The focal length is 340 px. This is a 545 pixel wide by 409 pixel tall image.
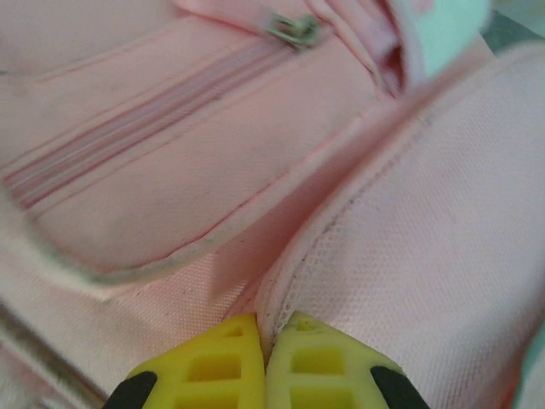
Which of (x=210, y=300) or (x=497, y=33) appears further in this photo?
(x=497, y=33)

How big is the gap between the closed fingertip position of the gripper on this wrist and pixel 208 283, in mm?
27

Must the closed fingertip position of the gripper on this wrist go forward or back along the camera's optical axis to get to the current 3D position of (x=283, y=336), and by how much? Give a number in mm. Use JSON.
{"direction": "back", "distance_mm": 18}

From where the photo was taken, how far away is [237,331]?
3.12 inches

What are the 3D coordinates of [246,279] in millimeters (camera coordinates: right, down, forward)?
(-7, 25, 112)

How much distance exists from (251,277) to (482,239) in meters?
0.08

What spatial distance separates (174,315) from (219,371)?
4.1 cm

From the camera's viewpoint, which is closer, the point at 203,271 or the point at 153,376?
the point at 153,376

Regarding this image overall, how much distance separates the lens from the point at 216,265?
11.0 cm

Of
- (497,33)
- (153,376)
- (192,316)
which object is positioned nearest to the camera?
(153,376)

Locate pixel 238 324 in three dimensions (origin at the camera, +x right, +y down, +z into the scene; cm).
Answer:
(-0.7, 2.9, 8.2)

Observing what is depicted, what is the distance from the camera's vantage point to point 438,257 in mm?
111

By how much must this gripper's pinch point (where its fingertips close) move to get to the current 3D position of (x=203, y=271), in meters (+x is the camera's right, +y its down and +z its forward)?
(-0.022, -0.013, 0.015)

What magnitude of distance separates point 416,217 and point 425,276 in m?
0.02

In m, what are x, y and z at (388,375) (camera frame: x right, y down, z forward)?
(0.022, 0.031, 0.060)

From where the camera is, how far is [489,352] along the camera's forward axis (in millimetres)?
115

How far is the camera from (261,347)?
0.237 feet

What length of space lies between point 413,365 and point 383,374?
55 millimetres

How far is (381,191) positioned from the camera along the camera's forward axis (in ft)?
0.35

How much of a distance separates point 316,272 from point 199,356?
0.04 metres

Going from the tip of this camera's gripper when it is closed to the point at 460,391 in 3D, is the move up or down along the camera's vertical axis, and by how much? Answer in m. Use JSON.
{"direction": "down", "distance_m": 0.027}

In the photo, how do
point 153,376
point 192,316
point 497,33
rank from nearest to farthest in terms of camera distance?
1. point 153,376
2. point 192,316
3. point 497,33

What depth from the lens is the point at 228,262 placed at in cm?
11.1

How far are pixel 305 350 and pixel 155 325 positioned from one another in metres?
0.06

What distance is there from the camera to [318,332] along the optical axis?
0.251 ft

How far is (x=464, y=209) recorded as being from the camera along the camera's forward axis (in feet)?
0.39
